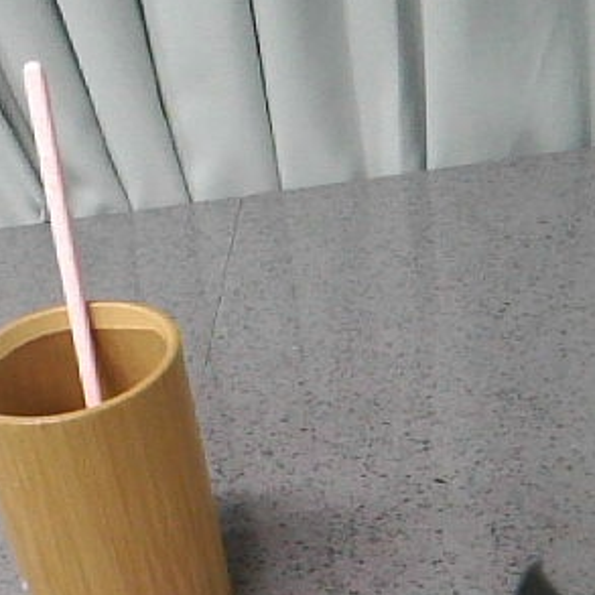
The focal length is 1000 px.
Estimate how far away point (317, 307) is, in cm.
61.0
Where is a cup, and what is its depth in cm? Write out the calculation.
Location: (100, 488)
Opposite edges: (0, 519), (207, 476)
Apparent size = √((207 - 0)² + (519 - 476)²) = 211 px
Real size ≈ 7.5 cm
Distance = focal length · real size / apparent size = 1000 · 7.5 / 211 = 35.5 cm
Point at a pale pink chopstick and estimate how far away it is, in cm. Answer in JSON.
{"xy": [37, 86], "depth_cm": 36.2}
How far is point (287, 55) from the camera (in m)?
0.711
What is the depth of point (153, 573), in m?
0.356
